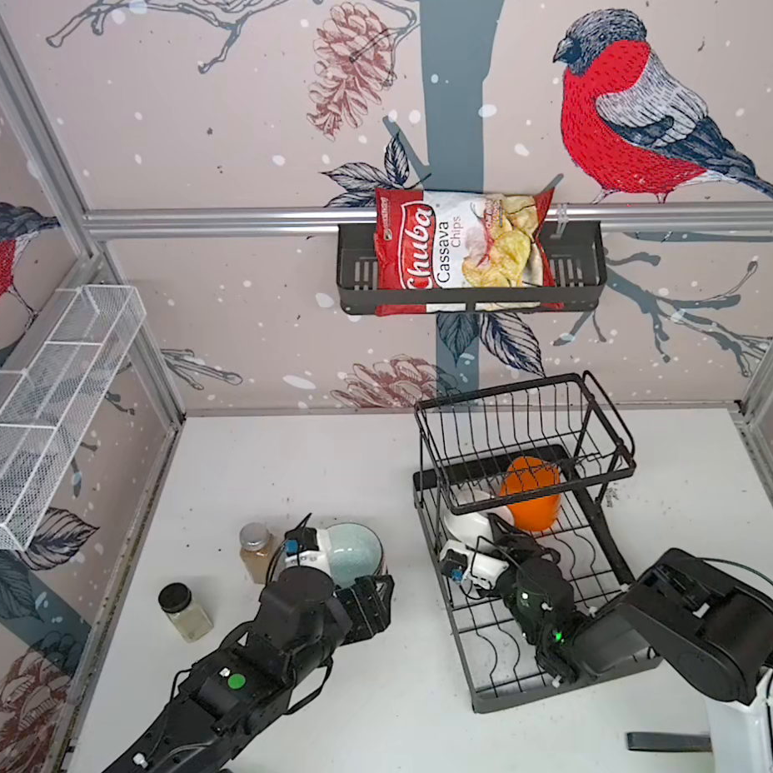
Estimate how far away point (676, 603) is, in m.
0.61
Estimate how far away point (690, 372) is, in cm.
122.3
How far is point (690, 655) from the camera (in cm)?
53.2
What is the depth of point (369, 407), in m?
1.26
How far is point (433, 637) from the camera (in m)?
0.92
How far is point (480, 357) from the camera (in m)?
1.20
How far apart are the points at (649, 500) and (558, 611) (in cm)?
43.7
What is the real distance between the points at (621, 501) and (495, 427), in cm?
33.4
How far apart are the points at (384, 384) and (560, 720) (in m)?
0.71
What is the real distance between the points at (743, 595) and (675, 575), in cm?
6.1
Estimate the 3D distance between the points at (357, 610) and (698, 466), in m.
0.77
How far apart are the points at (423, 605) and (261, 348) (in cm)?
58.1
